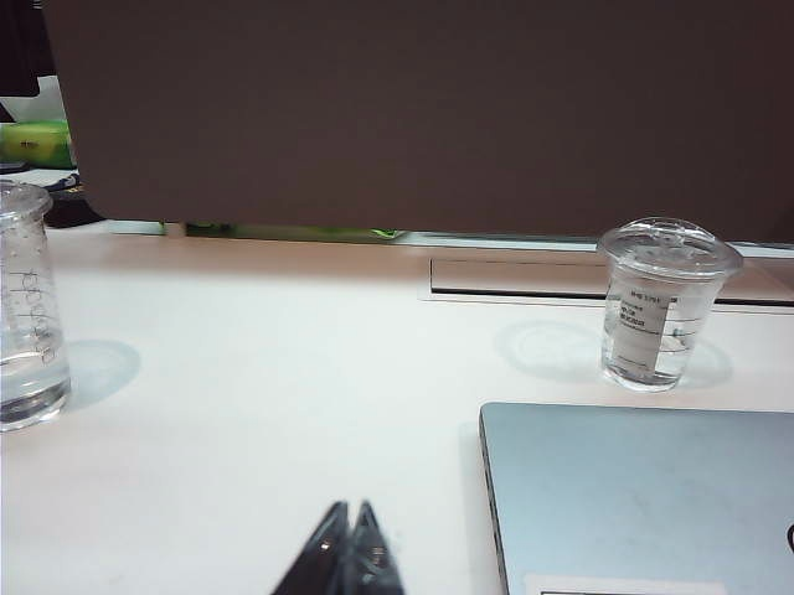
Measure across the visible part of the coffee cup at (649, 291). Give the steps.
Physical size: about 13.0 cm
Endpoints: (605, 373), (688, 222)
Size in the image = sqrt((688 - 605)^2 + (373 - 222)^2) = 172 px
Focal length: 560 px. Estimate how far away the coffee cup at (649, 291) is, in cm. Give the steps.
Depth = focal length * physical size / size in the image = 560 * 13.0 / 172 = 42.3 cm
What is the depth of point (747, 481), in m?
0.315
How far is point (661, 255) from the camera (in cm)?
39.0
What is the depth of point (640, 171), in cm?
63.8
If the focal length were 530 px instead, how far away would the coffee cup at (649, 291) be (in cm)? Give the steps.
Depth = focal length * physical size / size in the image = 530 * 13.0 / 172 = 40.1 cm
